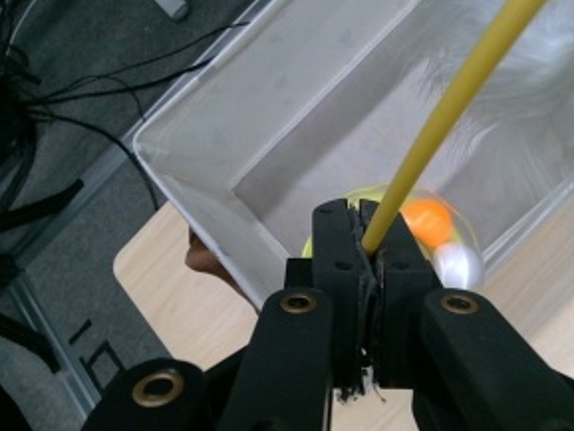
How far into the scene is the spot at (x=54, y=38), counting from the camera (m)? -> 1.579 metres
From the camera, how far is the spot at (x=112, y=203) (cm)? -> 137.6 centimetres
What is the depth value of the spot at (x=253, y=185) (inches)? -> 21.2 inches
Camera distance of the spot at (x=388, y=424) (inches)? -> 17.7 inches
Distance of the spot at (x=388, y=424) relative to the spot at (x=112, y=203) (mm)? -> 1160 millimetres
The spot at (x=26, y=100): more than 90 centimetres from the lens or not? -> yes
